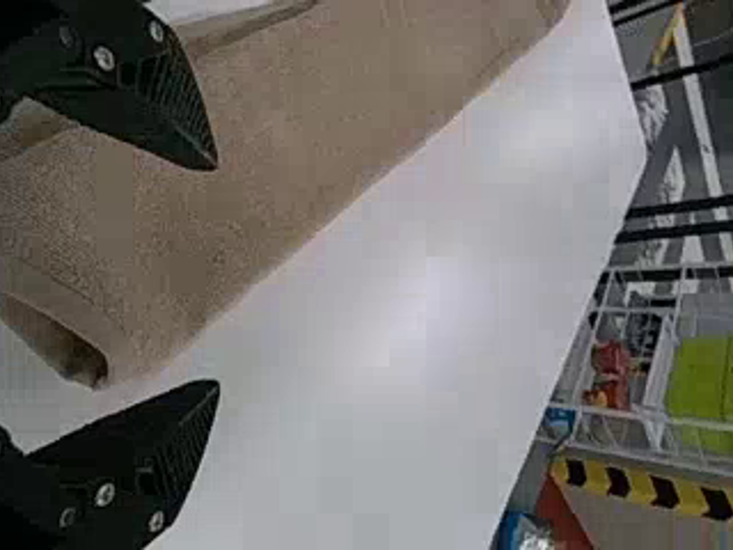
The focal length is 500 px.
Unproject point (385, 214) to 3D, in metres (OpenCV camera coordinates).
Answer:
(0.019, -0.057, 0.467)

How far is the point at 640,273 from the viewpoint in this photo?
2.046m

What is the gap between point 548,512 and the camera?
253.3cm

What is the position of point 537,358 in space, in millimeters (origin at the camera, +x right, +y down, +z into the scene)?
(229, 112, 649)

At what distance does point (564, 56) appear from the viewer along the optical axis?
2.506 feet

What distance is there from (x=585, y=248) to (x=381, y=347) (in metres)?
0.481

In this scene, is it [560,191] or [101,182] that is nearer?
[101,182]

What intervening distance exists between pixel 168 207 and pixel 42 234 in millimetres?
71

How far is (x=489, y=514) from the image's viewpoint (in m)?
0.555

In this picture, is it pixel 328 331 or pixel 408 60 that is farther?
pixel 408 60

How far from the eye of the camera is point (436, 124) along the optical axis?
516 millimetres

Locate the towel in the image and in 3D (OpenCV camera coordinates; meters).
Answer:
[289, 127], at (-0.058, -0.113, 0.386)

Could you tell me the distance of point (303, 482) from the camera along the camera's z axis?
1.273 feet

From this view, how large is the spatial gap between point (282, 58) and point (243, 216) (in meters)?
0.131

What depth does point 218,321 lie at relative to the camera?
349 millimetres

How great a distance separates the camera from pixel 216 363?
0.347 m

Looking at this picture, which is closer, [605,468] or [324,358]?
[324,358]

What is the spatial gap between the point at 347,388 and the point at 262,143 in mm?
208
